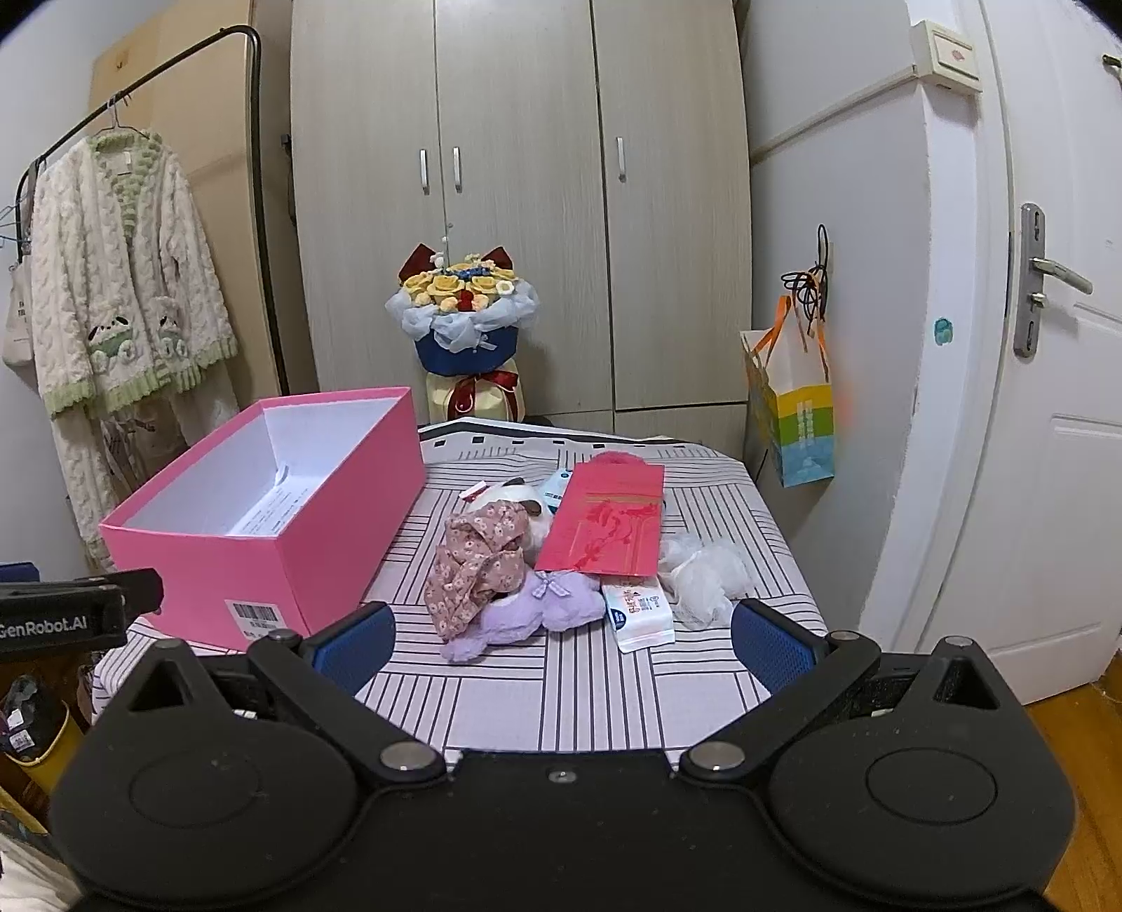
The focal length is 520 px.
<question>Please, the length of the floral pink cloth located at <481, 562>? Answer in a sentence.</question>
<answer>It measures roughly 10.0 cm.</answer>
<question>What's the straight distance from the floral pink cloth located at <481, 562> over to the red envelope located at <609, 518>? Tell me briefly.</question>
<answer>Just about 13.8 cm.</answer>
